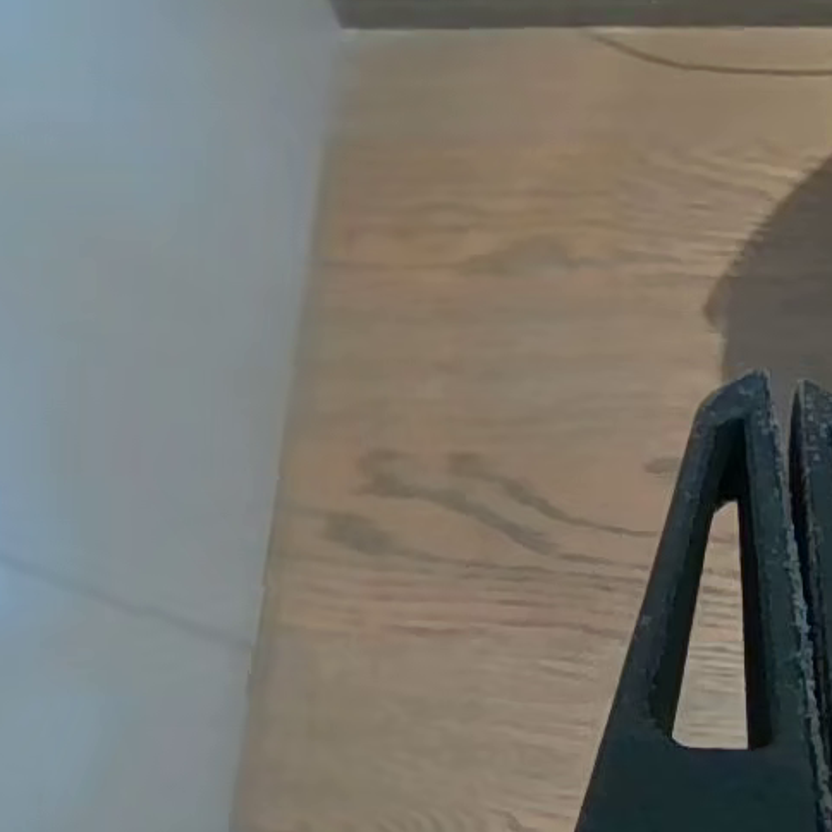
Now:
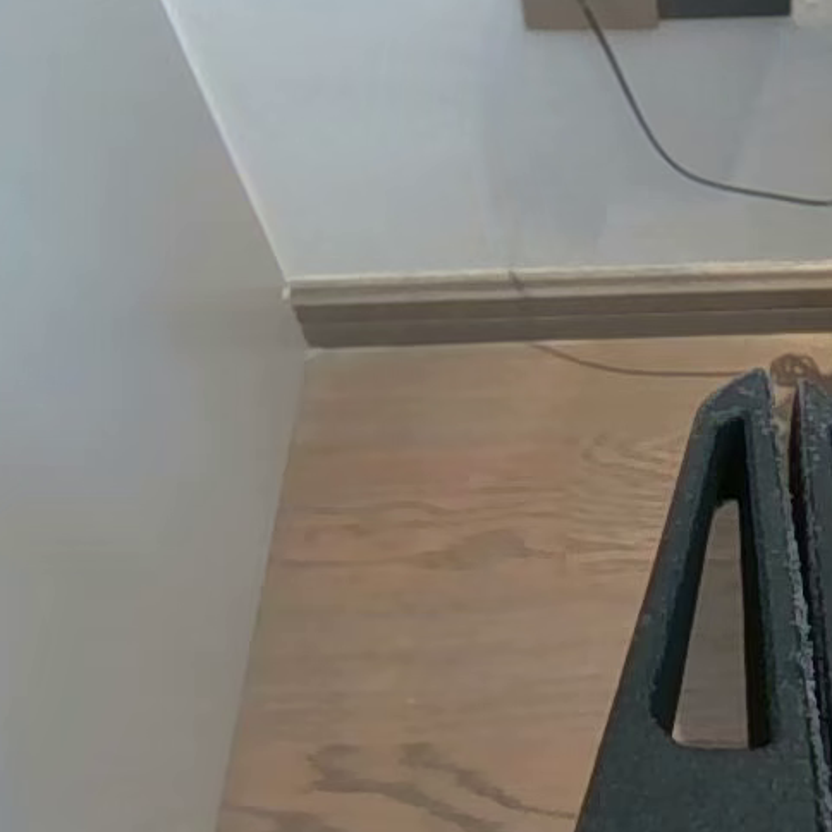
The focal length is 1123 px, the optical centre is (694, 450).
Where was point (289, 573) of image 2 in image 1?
[331, 275]
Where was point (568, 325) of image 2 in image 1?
[621, 10]
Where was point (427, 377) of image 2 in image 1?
[469, 65]
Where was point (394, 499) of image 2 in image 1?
[436, 200]
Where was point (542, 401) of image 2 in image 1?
[592, 96]
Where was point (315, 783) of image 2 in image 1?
[365, 487]
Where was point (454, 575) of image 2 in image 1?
[500, 283]
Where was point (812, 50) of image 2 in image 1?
out of view
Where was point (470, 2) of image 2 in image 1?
out of view
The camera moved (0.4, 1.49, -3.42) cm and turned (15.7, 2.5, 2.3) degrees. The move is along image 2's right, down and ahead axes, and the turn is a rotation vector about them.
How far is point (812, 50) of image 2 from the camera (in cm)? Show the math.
Match in image 1: out of view, so can't triangulate
Estimated depth ≈ 74.7 cm
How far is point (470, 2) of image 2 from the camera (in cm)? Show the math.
Match in image 1: out of view, so can't triangulate
Estimated depth ≈ 70.7 cm
